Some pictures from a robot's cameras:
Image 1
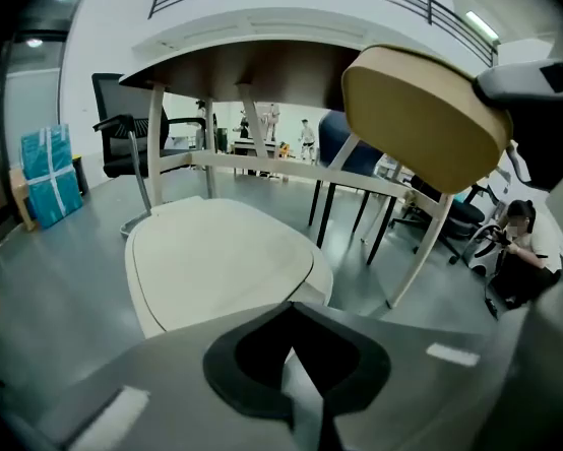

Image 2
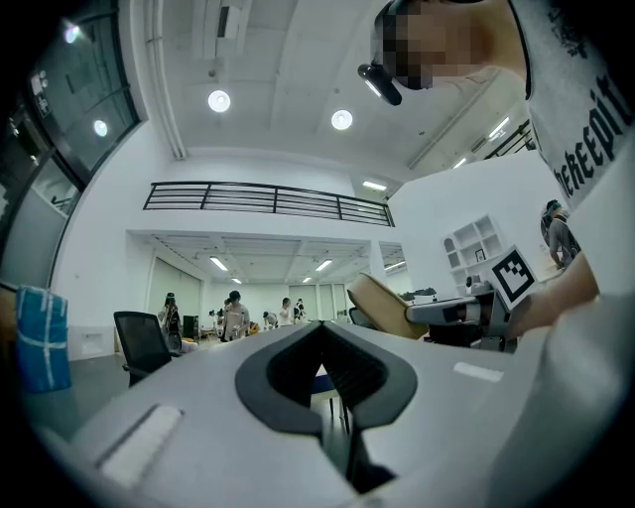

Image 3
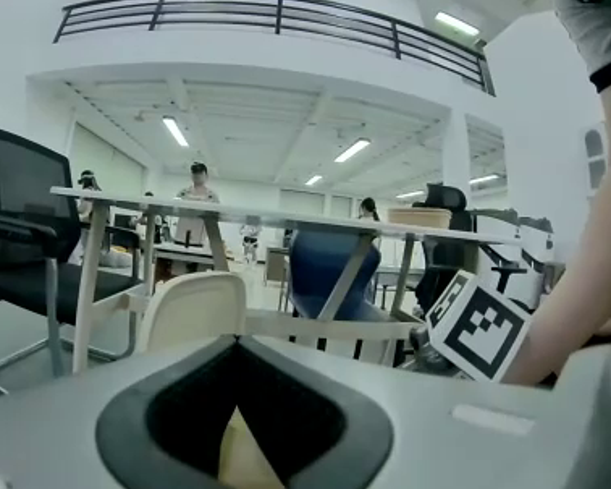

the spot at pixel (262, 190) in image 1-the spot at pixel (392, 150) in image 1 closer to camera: spot at pixel (392, 150) in image 1
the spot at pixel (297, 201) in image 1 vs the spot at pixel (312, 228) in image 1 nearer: spot at pixel (312, 228) in image 1
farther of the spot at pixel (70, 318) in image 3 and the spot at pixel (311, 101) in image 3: spot at pixel (311, 101) in image 3
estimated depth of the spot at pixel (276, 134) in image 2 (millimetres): 3394
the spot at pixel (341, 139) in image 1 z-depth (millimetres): 758
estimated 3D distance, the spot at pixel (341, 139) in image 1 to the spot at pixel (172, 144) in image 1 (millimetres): 3246
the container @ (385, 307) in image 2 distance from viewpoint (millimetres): 229
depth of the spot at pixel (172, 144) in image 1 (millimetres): 2514
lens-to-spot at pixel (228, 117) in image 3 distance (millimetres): 3355
